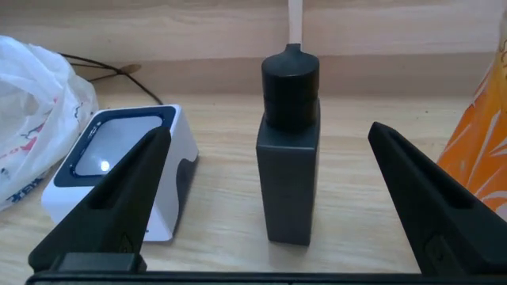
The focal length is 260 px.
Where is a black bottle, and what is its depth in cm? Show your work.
Position in the image: (289, 130)
Opposite edges: (257, 141), (318, 145)
Span in pixels = √((318 - 257)² + (145 - 141)²) = 61 px
Actual span ≈ 3.4 cm
Distance = focal length × actual span / span in pixels = 260 × 3.4 / 61 = 14.5 cm
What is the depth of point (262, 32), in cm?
45.3
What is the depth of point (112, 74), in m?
0.522
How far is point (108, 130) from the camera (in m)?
0.245
